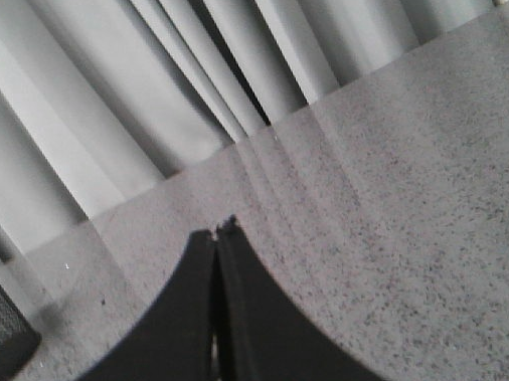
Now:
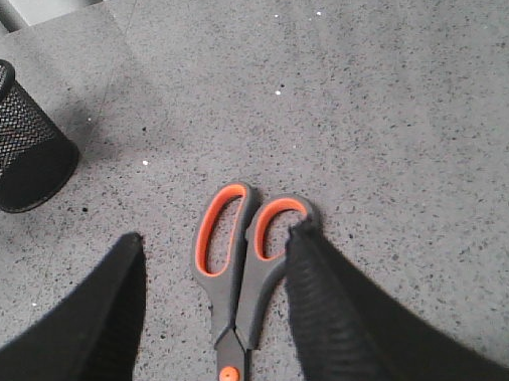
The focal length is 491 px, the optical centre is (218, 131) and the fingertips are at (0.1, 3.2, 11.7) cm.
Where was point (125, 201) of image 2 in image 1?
[74, 368]
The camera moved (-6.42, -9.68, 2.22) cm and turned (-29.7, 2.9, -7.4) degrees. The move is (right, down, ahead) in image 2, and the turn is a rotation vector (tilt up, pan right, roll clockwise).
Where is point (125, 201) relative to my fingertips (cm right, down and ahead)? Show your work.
In image 1: (74, 368)
Lens distortion: small
Corrected for the turn = (74, 368) rotated by (29.7, -2.9, 7.4) degrees = (49, 79)
Disparity in y = 79 - 201 = -122 px
Pixels from centre = 79 - 131 = -52 px
Depth = (focal length * move down - pixels from centre * move ahead) / disparity = (491 * (-9.68) - (-52) * 2.22) / (-122) = (-4752.88 - (-115.44)) / (-122) = -4637.44 / (-122) = 38.0 cm
Right of the camera = (x - centre x) * depth / focal length = (125 - 218) * 38.0 / 491 = -7.2 cm
Down from the camera = (y - centre y) * depth / focal length = (201 - 131) * 38.0 / 491 = 5.4 cm
From the fingertips = (right, down, depth) - fingertips = (-7.2, 5.4, 38.0) - (0.1, 3.2, 11.7) = (-7.3, 2.2, 26.3) cm
If I closed now, would that point be between the fingertips? no
